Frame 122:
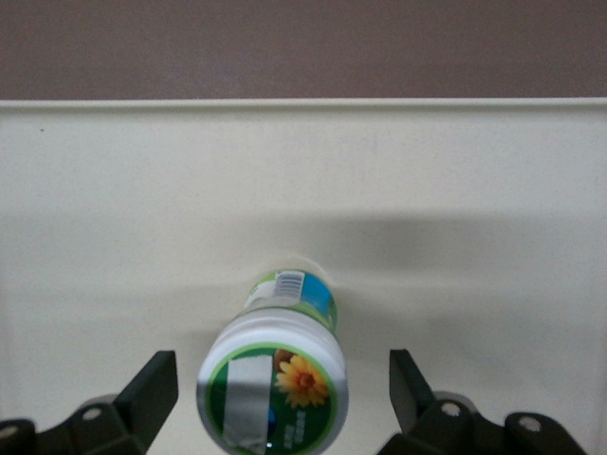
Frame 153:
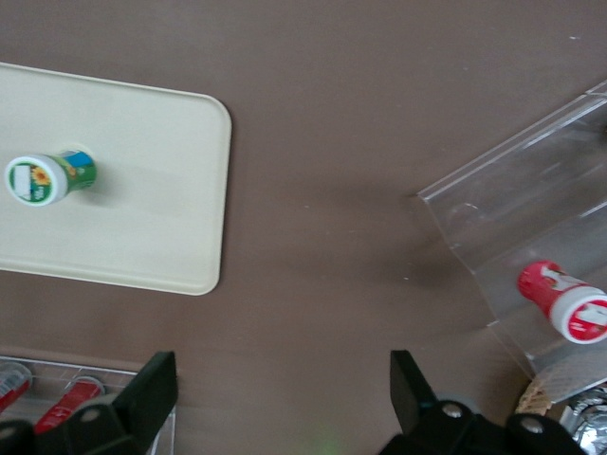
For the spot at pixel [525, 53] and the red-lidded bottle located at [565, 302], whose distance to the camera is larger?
The spot at pixel [525, 53].

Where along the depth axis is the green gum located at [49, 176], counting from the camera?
0.381 metres.

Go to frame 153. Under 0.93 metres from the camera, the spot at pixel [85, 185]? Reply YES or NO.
YES.

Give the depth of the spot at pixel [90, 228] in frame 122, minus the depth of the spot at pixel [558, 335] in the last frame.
-0.165 metres.

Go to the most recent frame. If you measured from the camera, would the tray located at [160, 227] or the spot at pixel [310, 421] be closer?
The tray located at [160, 227].

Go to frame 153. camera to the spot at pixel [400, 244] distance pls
0.500 metres.

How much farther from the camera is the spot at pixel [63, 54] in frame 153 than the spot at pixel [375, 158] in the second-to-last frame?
0.225 metres.

